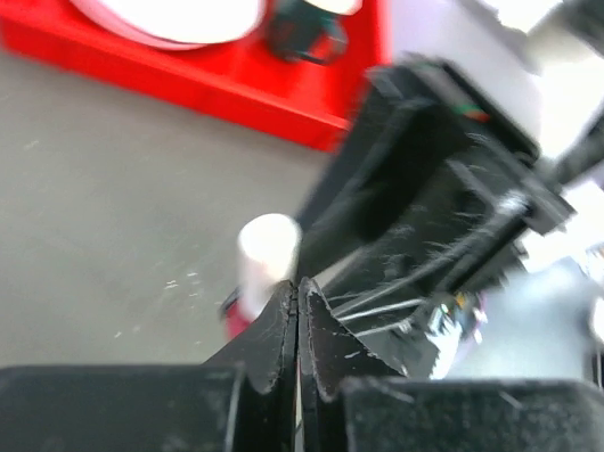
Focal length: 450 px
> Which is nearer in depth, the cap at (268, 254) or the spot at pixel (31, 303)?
The cap at (268, 254)
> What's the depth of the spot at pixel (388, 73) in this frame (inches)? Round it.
Roughly 6 in
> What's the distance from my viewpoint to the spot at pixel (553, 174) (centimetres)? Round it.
Roughly 13 cm
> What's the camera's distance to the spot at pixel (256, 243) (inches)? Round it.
Roughly 5 in
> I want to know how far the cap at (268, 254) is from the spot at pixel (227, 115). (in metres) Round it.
Roughly 0.41 m
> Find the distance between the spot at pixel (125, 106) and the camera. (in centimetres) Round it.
Roughly 48 cm
